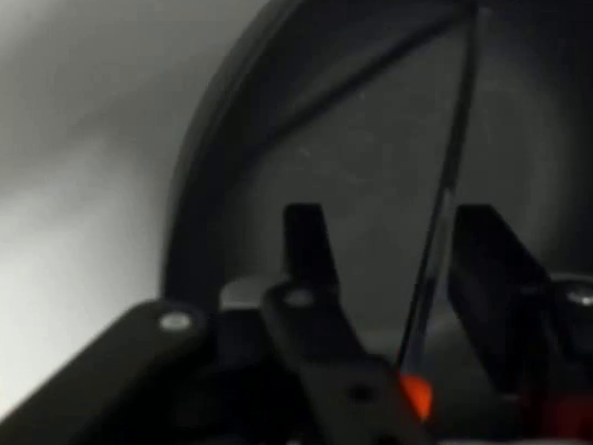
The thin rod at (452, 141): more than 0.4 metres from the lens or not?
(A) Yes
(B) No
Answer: (B)
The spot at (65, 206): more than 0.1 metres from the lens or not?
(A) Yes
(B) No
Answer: (A)
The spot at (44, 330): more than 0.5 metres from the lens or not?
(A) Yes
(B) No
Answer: (B)
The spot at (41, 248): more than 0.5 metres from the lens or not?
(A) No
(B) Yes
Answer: (A)
